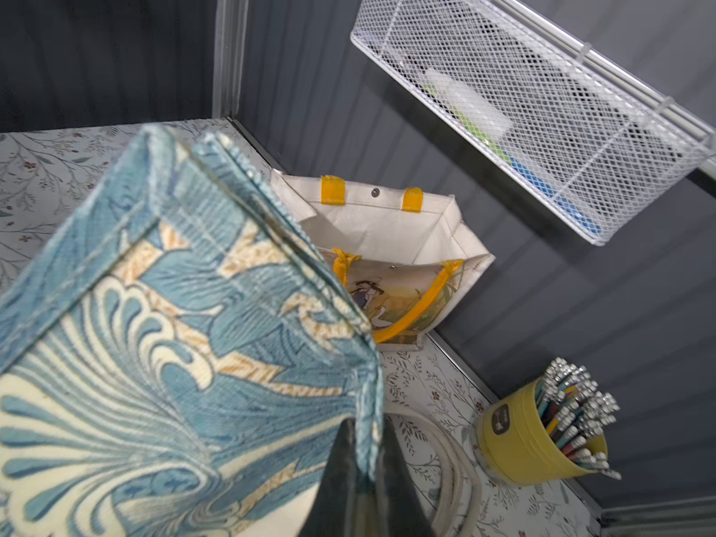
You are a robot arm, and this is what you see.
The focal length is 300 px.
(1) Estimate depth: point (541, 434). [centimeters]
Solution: I'd estimate 38.8 centimetres.
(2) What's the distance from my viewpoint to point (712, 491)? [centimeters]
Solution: 42.0 centimetres.
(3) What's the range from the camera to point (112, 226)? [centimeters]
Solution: The camera is 7.1 centimetres from point (112, 226).
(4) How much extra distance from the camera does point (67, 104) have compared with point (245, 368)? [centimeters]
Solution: Point (67, 104) is farther by 51.2 centimetres.
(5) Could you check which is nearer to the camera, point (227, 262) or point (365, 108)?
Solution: point (227, 262)
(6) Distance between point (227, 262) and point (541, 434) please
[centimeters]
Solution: That's roughly 46.4 centimetres.
